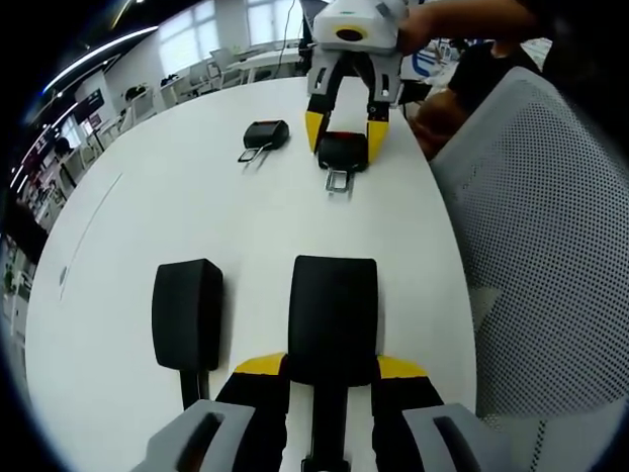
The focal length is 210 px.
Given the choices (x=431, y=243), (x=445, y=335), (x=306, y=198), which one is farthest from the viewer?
(x=306, y=198)

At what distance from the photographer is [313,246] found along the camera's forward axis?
0.565ft

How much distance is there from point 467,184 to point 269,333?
0.236m

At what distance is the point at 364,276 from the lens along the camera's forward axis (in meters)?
0.120

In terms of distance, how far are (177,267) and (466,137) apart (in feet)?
0.986

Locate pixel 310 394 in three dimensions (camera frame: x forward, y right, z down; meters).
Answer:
(0.109, -0.004, 0.100)

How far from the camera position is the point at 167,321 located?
11.2cm

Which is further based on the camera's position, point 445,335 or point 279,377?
point 445,335

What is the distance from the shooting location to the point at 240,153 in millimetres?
257

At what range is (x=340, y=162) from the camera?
211mm

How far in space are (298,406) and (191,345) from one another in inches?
3.11

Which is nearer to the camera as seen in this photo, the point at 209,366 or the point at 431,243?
the point at 209,366

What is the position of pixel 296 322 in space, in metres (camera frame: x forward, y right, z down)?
(0.110, -0.010, 0.047)

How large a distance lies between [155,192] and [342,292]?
0.912ft

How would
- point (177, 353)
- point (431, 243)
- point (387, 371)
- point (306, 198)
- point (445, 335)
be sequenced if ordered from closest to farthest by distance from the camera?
point (387, 371) < point (177, 353) < point (445, 335) < point (431, 243) < point (306, 198)

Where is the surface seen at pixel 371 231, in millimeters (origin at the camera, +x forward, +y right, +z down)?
(178, 48, -4)

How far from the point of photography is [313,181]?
215mm

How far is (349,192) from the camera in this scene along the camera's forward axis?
0.671ft

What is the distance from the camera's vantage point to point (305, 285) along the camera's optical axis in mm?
121

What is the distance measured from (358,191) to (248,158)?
142mm

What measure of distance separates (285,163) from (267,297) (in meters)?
0.155

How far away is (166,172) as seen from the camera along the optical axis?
0.256 m

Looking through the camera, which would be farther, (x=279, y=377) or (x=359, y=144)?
(x=359, y=144)
